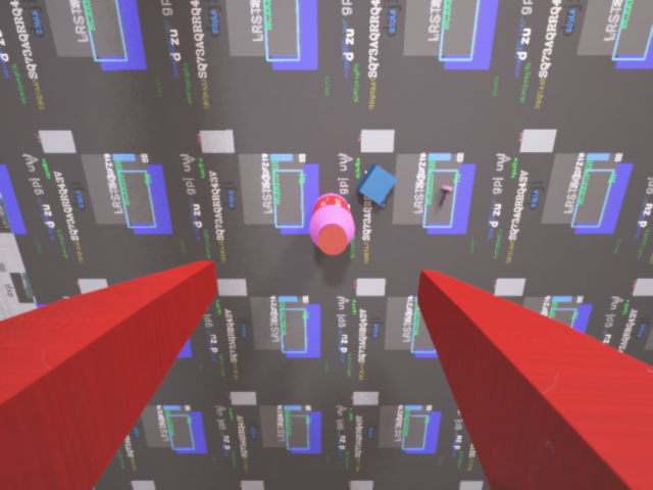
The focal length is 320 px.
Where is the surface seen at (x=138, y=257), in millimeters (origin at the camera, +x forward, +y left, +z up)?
(478, 282, -19)

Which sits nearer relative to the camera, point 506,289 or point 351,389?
point 506,289

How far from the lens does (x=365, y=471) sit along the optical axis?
24.11 inches

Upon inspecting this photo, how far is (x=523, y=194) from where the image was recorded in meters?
0.447

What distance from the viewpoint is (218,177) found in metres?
0.441

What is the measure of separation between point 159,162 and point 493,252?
0.493 metres

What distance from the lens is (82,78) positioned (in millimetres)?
403

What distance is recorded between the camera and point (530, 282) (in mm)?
489

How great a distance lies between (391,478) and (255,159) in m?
0.637

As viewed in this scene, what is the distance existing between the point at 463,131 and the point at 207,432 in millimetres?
654

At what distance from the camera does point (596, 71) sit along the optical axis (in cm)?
40.0

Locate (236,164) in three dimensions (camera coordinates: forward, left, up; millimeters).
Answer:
(436, 123, 109)

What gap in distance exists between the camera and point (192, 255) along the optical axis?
0.477m

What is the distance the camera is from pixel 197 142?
427 mm

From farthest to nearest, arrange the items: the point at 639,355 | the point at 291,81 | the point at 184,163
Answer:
the point at 639,355 > the point at 184,163 > the point at 291,81

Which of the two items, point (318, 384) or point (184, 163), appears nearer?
point (184, 163)

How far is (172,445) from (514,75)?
2.653 ft
